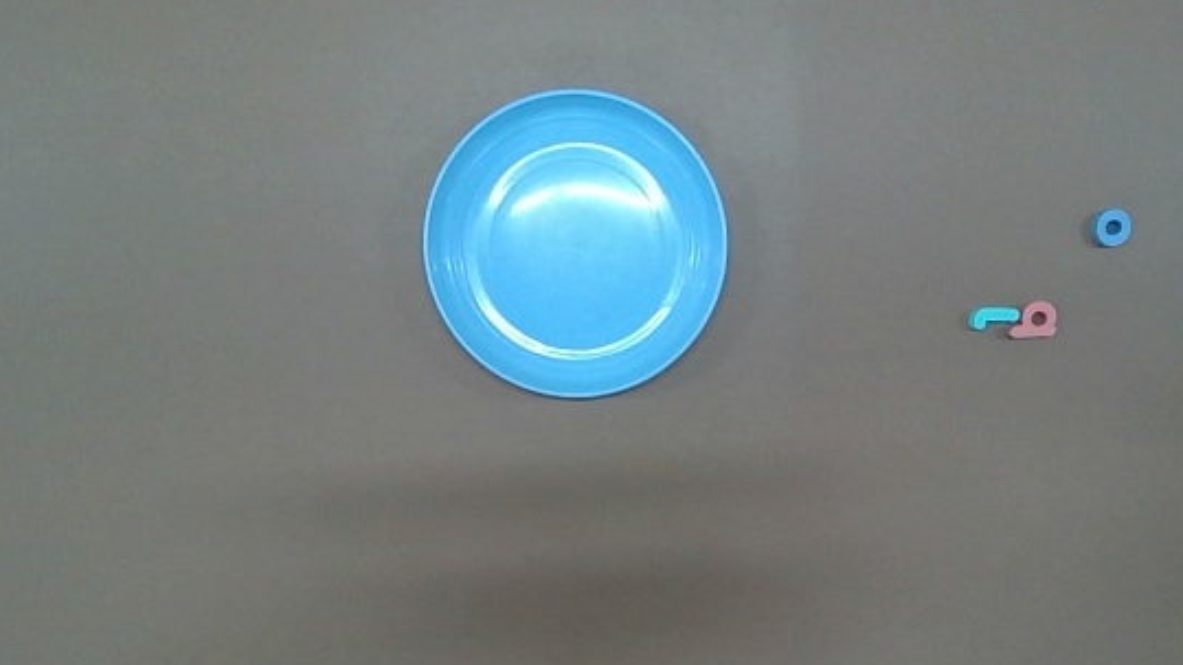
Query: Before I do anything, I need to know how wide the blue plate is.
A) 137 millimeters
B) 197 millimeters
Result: B)
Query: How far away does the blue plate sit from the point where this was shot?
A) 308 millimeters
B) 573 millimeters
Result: B)
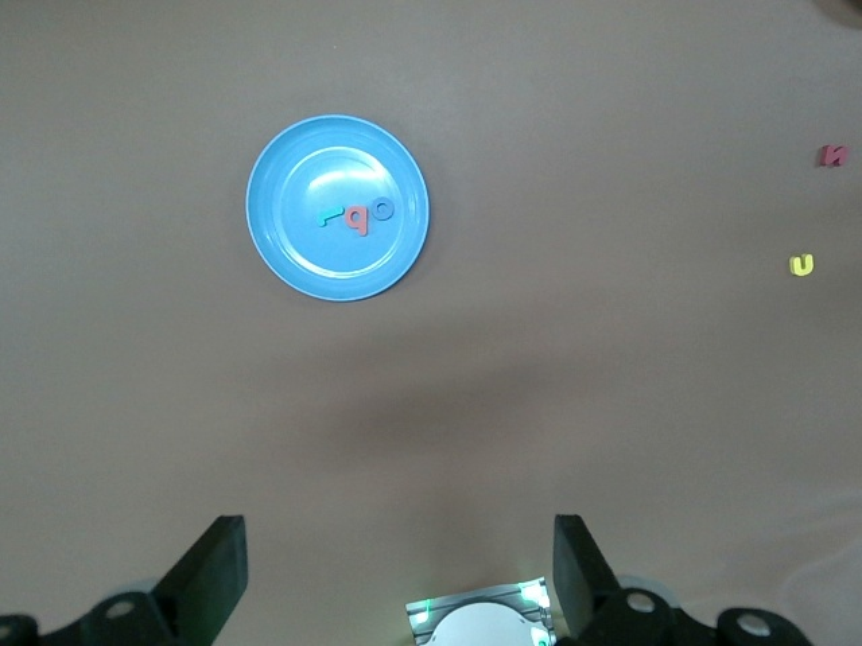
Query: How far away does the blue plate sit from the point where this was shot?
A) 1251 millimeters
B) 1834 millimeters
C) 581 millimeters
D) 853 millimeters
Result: C)
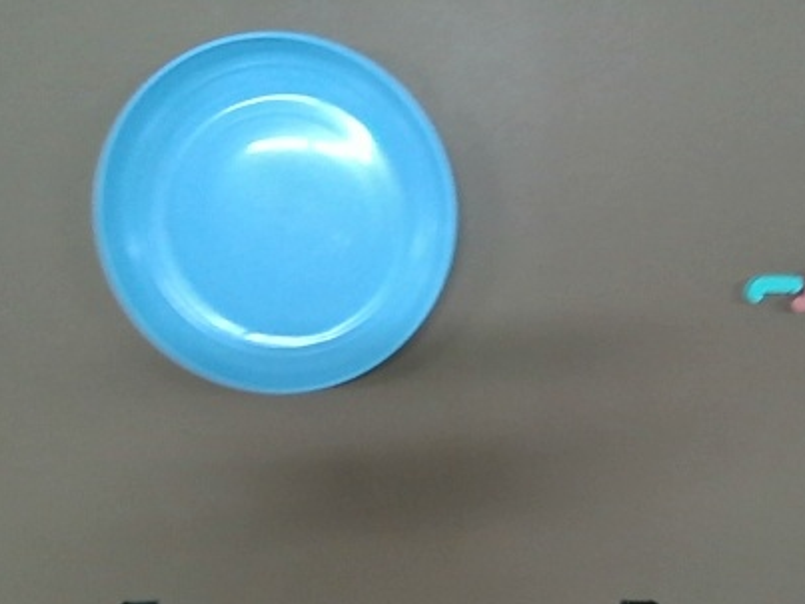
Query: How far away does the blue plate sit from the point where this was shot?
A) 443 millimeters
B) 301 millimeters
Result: A)
